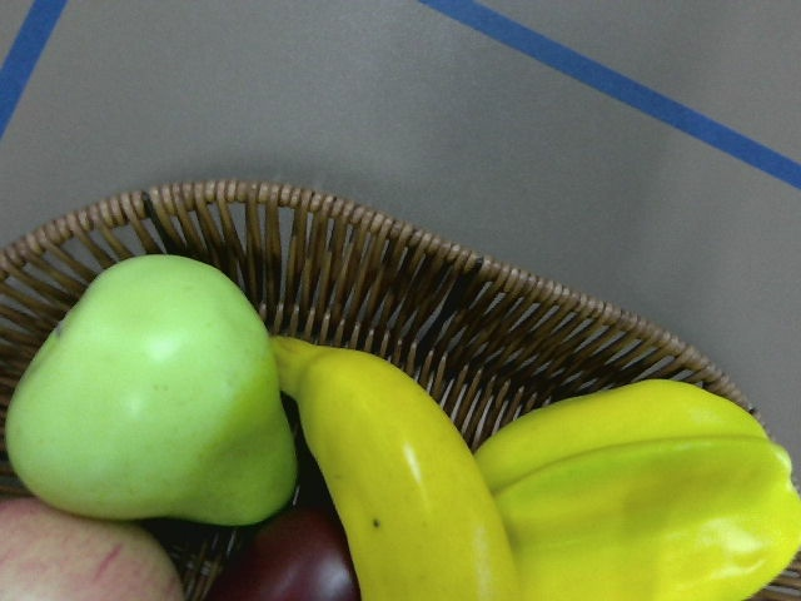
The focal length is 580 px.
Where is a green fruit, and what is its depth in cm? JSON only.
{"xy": [145, 412], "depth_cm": 14.0}
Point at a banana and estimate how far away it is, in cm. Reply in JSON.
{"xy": [409, 493], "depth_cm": 13.6}
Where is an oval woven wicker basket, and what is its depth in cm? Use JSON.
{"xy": [502, 343], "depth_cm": 20.8}
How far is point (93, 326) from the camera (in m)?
0.14
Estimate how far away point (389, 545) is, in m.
0.14
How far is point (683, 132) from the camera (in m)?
0.24
